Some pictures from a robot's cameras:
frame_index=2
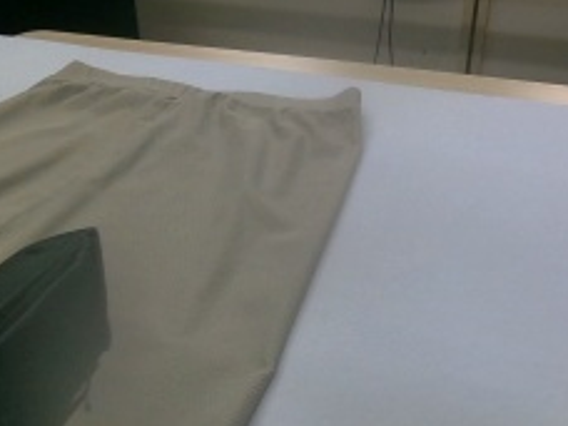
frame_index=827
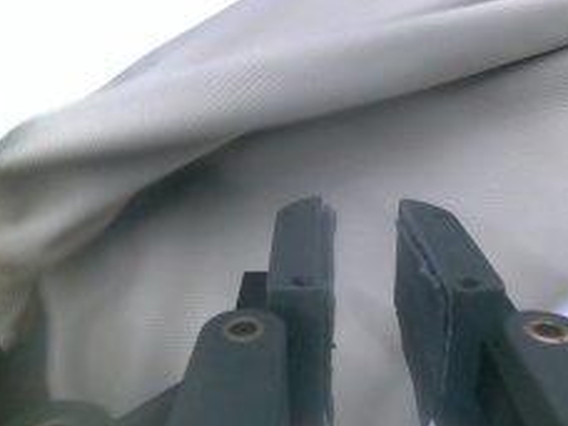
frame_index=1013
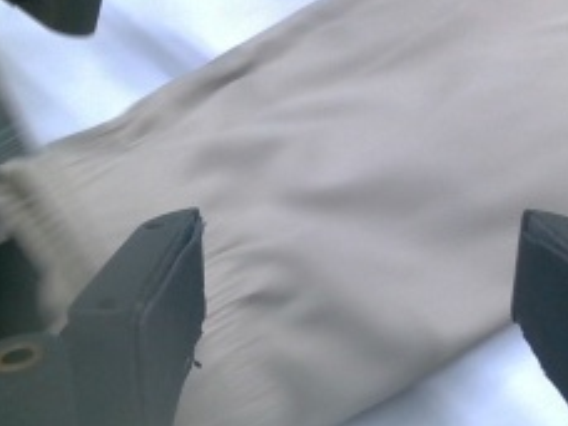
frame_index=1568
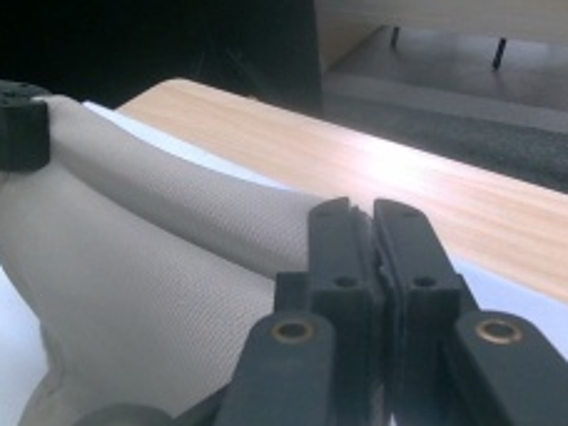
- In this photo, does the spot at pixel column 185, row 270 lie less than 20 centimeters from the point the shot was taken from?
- yes
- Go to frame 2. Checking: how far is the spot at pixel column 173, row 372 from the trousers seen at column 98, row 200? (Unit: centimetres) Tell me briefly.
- My estimate is 13.9 centimeters.
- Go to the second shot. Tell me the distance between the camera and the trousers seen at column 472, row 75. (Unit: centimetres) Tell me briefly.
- I'd say 16.4 centimeters.
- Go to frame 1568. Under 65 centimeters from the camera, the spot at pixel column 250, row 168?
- yes
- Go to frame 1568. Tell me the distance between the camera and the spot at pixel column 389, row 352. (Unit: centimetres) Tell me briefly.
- 8.2 centimeters from the camera.
